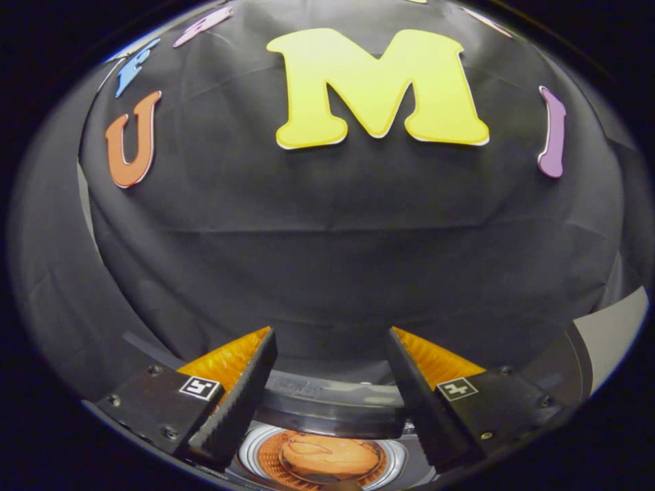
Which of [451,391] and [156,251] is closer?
[451,391]

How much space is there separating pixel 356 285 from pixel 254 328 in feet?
1.350

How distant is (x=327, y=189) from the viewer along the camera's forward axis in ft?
1.202

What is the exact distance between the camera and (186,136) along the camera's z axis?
0.351 metres

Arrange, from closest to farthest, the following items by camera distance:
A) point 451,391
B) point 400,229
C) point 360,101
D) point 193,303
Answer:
point 451,391
point 360,101
point 400,229
point 193,303

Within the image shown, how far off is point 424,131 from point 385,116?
0.220 feet

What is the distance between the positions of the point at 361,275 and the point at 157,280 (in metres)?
0.725

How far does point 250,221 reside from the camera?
1.399 feet

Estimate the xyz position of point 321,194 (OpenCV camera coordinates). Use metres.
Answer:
(-0.010, -0.102, 0.373)

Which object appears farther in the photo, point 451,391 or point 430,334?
point 430,334

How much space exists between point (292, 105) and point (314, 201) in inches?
8.08

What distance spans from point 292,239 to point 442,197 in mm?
297

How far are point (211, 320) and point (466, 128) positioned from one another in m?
0.945

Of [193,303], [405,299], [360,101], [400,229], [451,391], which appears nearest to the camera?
[451,391]

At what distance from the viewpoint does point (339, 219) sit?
39.3cm

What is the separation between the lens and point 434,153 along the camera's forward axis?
0.298 metres

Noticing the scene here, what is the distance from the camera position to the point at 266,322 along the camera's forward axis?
61.1 cm

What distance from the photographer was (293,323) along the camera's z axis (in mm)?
586

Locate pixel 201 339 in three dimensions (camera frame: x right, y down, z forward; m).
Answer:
(-0.589, 0.498, 0.802)

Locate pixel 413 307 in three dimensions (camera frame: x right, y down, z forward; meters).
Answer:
(0.203, 0.169, 0.477)

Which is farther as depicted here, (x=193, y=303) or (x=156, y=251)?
(x=193, y=303)

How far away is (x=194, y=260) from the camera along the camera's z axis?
52.2 cm

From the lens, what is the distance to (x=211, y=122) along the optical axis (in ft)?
1.079
